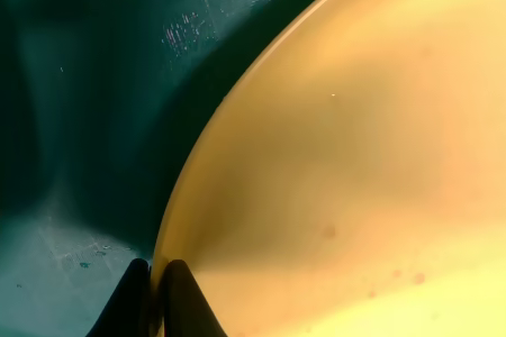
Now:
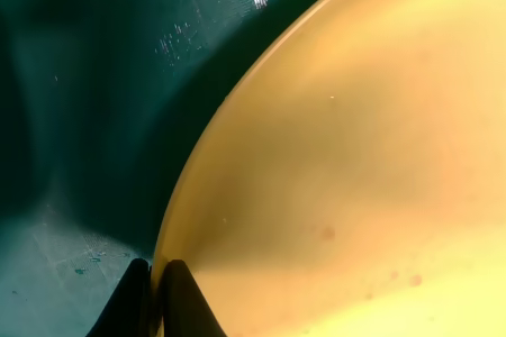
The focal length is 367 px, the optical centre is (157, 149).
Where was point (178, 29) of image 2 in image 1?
[185, 19]
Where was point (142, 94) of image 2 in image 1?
[148, 86]
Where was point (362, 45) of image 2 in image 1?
[373, 35]
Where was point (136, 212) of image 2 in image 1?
[142, 206]
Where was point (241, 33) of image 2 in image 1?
[249, 23]
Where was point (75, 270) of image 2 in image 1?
[80, 263]
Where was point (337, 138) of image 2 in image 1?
[347, 131]
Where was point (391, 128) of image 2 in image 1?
[402, 121]
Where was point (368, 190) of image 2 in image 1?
[377, 183]
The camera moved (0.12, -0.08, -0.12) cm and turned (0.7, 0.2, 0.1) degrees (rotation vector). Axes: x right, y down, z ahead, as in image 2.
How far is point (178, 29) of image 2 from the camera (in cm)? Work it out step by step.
In image 1: (185, 19)
Lens distortion: small
Corrected for the turn = (185, 19) rotated by (-0.7, -0.2, -0.1) degrees = (183, 24)
Disparity in x = 183 − 178 = 5 px, too small to triangulate
Estimated depth ≈ 8.4 cm
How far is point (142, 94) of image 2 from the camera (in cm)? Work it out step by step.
In image 1: (148, 86)
Lens distortion: small
Corrected for the turn = (148, 86) rotated by (-0.7, -0.2, -0.1) degrees = (147, 91)
Disparity in x = 147 − 142 = 5 px, too small to triangulate
Estimated depth ≈ 8.9 cm
